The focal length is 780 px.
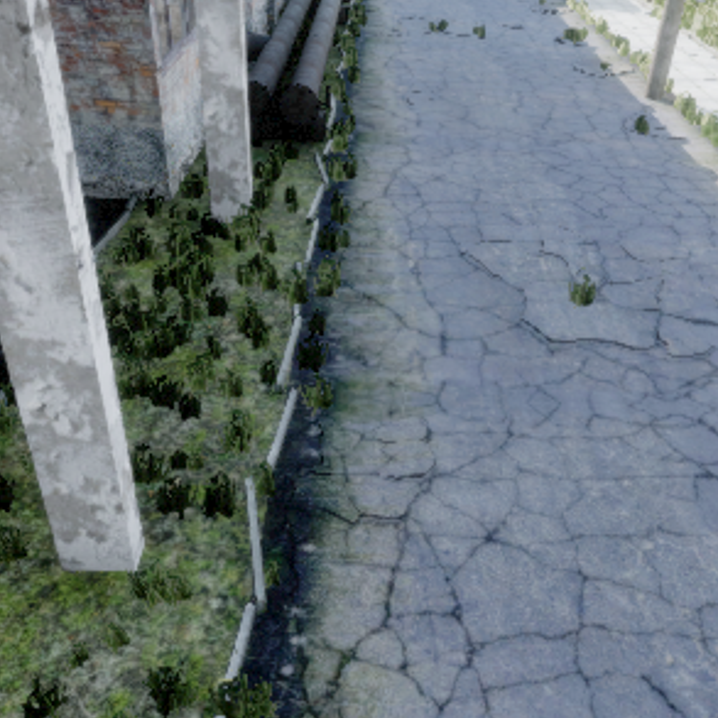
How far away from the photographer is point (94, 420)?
19.5ft

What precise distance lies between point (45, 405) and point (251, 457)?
2576 millimetres

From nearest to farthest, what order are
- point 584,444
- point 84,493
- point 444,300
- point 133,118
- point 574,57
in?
1. point 84,493
2. point 584,444
3. point 444,300
4. point 133,118
5. point 574,57

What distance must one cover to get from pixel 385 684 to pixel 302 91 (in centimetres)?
1137

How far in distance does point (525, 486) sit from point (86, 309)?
4.50 metres

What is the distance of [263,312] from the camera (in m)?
10.4

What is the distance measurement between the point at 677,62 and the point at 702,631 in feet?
72.5

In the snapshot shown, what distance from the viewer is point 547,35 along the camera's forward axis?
85.2 feet

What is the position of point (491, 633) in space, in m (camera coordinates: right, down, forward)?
(1.11, 2.25, 6.34)

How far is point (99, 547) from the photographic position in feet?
22.0

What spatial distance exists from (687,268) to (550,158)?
5.01 metres

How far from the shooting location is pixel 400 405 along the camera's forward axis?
8851 millimetres

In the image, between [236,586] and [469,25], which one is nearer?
[236,586]

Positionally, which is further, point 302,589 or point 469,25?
point 469,25

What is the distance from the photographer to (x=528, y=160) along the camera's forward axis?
51.6ft

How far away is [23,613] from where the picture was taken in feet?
21.3

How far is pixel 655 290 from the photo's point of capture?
11.2 meters

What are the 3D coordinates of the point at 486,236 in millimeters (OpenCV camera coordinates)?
(2116, -1988, 12552)

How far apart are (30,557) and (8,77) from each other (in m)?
4.13

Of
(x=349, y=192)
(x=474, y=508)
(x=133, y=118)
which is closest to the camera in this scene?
(x=474, y=508)

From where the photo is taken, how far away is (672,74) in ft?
73.5

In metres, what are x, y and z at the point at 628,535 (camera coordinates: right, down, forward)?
(2.59, 1.68, 7.24)

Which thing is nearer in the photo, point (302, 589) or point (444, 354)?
point (302, 589)
